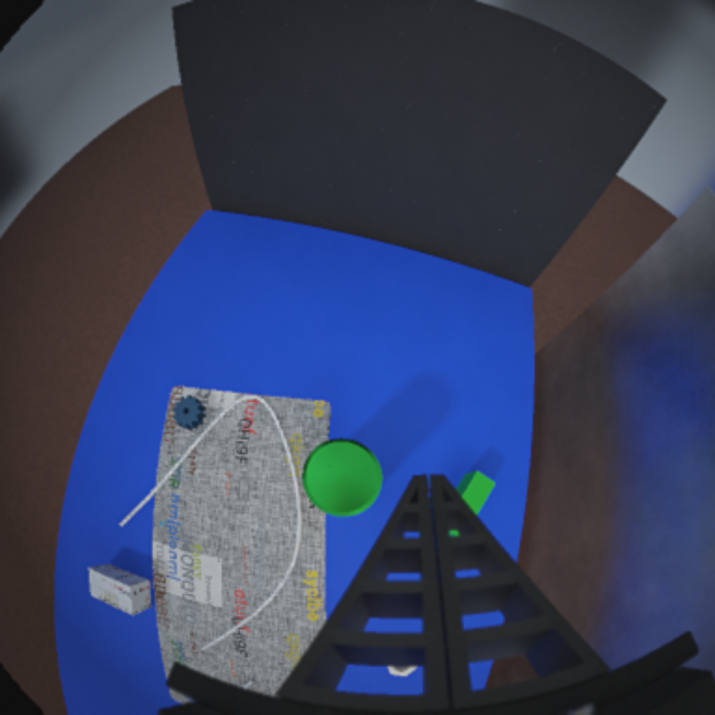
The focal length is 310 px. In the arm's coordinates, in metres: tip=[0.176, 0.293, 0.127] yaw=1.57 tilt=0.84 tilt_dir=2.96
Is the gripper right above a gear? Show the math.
Gear: pixel (188, 412)
Going straight down, the gripper lands at: (373, 489)
Gap right in the picture ≈ -0.224 m
Gap up in the picture ≈ 0.073 m
Picture right, in the arm's axes = (cos(yaw), sin(yaw)) = (cos(1.57), sin(1.57)) = (0.001, 1.000)
Picture up, in the arm's axes = (-sin(yaw), cos(yaw)) = (-1.000, 0.001)
Move = gap right × picture right + gap up × picture up = -0.224 × (0.001, 1.000) + 0.073 × (-1.000, 0.001) = (-0.073, -0.224) m
New position = tip + move = (0.176, 0.293) + (-0.073, -0.224) = (0.103, 0.069) m
Length of the move = √((-0.073)² + (-0.224)²) = 0.236 m
Lined up (within 0.02 m)? 0.236 ≥ 0.02, so no
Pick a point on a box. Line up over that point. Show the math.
Box: pixel (129, 578)
Going straight down, the gripper lands at: (373, 489)
Gap right in the picture ≈ -0.300 m
Gap up in the picture ≈ -0.157 m
Picture right, in the arm's axes = (cos(yaw), sin(yaw)) = (cos(1.57), sin(1.57)) = (0.001, 1.000)
Picture up, in the arm's axes = (-sin(yaw), cos(yaw)) = (-1.000, 0.001)
Move = gap right × picture right + gap up × picture up = -0.300 × (0.001, 1.000) + (-0.157) × (-1.000, 0.001) = (0.157, -0.300) m
New position = tip + move = (0.176, 0.293) + (0.157, -0.300) = (0.333, -0.007) m
Length of the move = √(0.157² + (-0.300)²) = 0.339 m
Lined up before moving (within 0.02 m)? 0.339 ≥ 0.02, so no
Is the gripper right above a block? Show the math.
Block: pixel (473, 490)
Going straight down, the gripper lands at: (373, 489)
Gap right in the picture ≈ 0.121 m
Gap up in the picture ≈ -0.003 m
Picture right, in the arm's axes = (cos(yaw), sin(yaw)) = (cos(1.57), sin(1.57)) = (0.001, 1.000)
Picture up, in the arm's axes = (-sin(yaw), cos(yaw)) = (-1.000, 0.001)
Move = gap right × picture right + gap up × picture up = 0.121 × (0.001, 1.000) + (-0.003) × (-1.000, 0.001) = (0.003, 0.121) m
New position = tip + move = (0.176, 0.293) + (0.003, 0.121) = (0.179, 0.414) m
Length of the move = √(0.003² + 0.121²) = 0.121 m
Lined up (within 0.02 m)? 0.121 ≥ 0.02, so no
